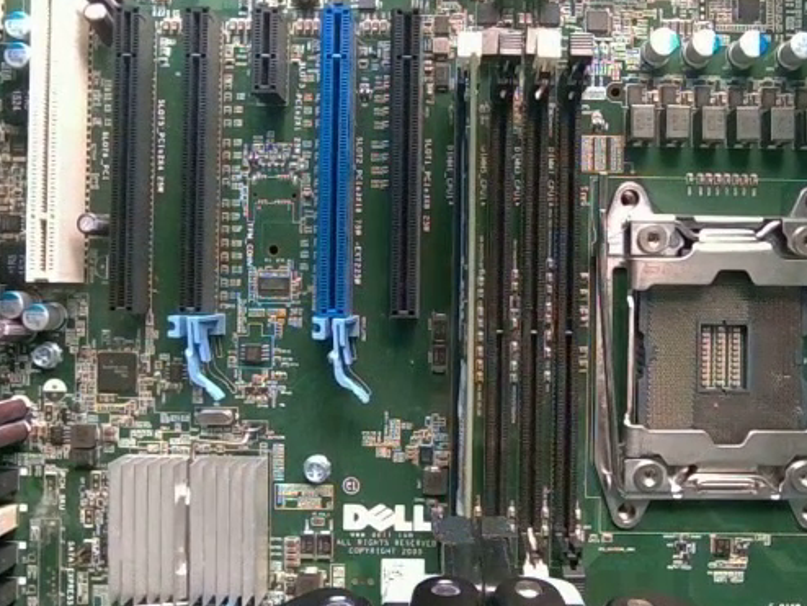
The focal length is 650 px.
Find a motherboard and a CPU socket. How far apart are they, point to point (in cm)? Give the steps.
Motherboard: at (384, 216), depth ≈ 19.6 cm
CPU socket: at (726, 387), depth ≈ 19.2 cm
Difference in the image plane ≈ 11.5 cm
Depth difference = 19.6 - 19.2 = 0.4 cm
Distance = √(difference in the image plane² + depth difference²) = √(11.5² + 0.4²) = 11.5 cm
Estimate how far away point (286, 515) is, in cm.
19.5
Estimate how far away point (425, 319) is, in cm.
19.5
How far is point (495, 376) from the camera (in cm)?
19.2
